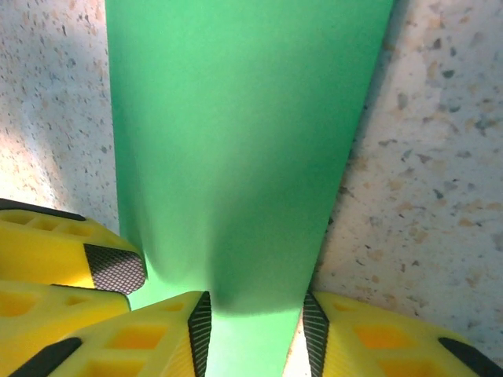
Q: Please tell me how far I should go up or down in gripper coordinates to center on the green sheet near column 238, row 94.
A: 2.3 in up.
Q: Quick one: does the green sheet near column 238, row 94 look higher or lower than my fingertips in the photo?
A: Higher.
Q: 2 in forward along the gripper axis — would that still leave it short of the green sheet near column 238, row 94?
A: Nope.
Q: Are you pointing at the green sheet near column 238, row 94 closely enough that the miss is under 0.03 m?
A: Nope.
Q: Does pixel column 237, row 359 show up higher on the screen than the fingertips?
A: Nope.
